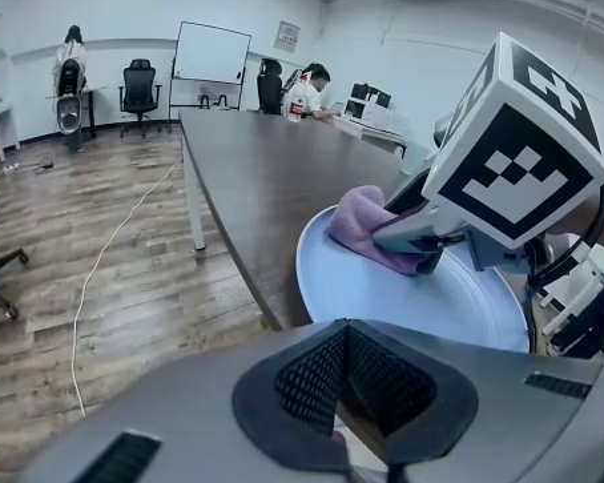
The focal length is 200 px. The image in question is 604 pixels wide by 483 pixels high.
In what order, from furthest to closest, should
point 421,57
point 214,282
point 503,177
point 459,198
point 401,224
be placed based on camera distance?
point 421,57 → point 214,282 → point 401,224 → point 459,198 → point 503,177

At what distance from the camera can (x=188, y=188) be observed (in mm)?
977

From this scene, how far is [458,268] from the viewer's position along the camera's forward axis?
219mm

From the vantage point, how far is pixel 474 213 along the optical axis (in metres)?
0.073

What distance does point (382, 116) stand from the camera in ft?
6.374

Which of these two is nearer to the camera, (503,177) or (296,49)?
(503,177)

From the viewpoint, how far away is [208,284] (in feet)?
3.470

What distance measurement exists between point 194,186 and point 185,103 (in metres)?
3.338

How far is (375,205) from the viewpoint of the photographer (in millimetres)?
207

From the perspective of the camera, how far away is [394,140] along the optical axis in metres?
2.160

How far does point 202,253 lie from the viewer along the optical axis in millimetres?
1214

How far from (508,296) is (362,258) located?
0.620 ft

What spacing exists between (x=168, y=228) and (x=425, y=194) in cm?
158.5

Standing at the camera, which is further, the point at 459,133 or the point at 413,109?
the point at 413,109

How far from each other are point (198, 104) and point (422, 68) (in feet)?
12.310

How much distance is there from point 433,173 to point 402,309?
0.137 m

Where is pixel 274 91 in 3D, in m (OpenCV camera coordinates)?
(-0.347, -1.552, 1.805)

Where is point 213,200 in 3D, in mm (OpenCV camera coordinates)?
(-117, -52, 259)

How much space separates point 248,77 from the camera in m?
3.322

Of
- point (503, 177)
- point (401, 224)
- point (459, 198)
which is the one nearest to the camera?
point (503, 177)

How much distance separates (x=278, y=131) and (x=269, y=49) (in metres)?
4.313

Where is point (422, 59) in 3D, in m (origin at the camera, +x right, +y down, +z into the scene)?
(1.584, -2.602, 1.845)

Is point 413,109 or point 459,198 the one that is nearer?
point 459,198
